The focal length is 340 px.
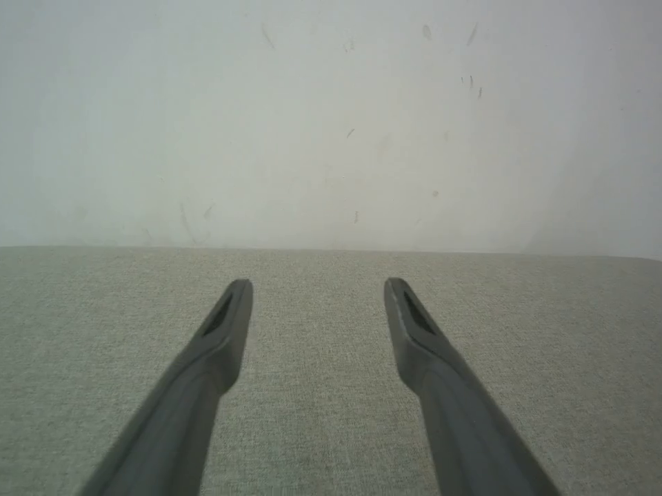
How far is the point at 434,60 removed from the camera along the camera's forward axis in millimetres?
432

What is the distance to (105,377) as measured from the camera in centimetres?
21.1

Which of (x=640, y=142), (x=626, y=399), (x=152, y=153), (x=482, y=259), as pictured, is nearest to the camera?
(x=626, y=399)

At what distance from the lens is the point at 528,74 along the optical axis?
17.90 inches

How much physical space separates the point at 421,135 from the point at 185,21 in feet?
1.083

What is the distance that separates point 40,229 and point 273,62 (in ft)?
1.338

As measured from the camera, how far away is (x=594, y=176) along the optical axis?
1.792 ft

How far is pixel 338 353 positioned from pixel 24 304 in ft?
0.833

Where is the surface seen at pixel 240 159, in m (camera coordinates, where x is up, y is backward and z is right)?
(0.122, -0.462, -0.125)

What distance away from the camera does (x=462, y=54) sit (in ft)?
1.418

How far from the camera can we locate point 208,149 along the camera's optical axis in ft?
1.480

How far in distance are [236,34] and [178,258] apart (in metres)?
0.272

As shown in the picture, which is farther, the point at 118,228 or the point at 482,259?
the point at 118,228

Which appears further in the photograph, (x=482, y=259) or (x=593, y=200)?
(x=593, y=200)

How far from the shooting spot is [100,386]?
0.204m

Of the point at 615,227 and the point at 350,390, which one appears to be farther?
the point at 615,227

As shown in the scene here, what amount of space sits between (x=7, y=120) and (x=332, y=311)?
0.472 meters

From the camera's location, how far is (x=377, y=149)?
479 mm

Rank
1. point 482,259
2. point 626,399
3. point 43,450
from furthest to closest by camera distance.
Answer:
point 482,259
point 626,399
point 43,450

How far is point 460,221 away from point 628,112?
30.4 centimetres

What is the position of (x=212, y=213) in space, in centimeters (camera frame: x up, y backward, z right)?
(5.0, -49.6, -17.4)

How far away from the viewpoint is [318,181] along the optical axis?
49.2cm

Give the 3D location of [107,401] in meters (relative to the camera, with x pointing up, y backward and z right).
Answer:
(-0.090, -0.197, -0.131)
